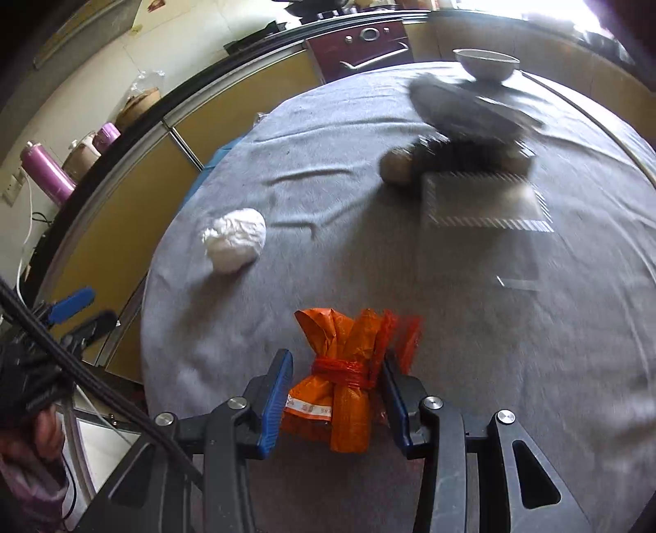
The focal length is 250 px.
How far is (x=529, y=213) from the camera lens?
0.093 metres

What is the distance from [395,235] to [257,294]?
0.348ft

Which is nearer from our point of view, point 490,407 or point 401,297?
point 490,407

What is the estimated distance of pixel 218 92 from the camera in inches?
14.76

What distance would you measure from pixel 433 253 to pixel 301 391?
0.111m

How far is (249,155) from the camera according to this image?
319mm

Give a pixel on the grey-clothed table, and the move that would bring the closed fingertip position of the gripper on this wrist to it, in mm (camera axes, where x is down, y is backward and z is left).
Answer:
(287, 287), offset (-38, -43, 32)

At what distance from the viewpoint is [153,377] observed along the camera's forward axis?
175 millimetres

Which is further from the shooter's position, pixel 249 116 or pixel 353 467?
pixel 249 116

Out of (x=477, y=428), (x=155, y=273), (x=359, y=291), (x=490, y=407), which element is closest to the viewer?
(x=477, y=428)

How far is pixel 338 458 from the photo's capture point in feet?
0.354

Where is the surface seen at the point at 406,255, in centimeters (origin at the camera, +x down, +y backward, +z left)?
(-2.1, -15.3, -4.7)

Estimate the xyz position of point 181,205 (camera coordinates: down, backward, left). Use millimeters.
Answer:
(-127, -319, 228)

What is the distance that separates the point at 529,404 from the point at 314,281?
0.151m

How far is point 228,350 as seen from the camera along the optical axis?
0.536 ft

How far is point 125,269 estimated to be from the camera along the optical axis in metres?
0.409

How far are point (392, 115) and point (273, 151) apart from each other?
16.4cm

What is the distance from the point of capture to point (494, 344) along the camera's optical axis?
10.9 cm
